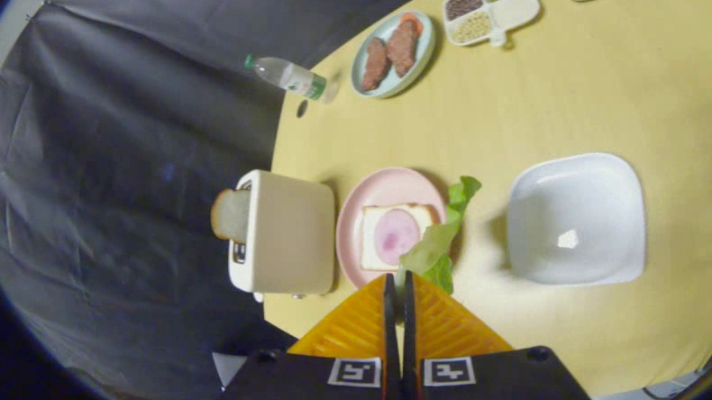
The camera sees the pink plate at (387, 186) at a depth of 45.0 centimetres.
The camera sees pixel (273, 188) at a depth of 47.5 centimetres.
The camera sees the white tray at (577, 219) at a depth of 24.3 centimetres.
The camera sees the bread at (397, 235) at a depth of 41.8 centimetres.
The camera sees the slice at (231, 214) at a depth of 45.6 centimetres.
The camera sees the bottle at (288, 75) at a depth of 57.7 centimetres.
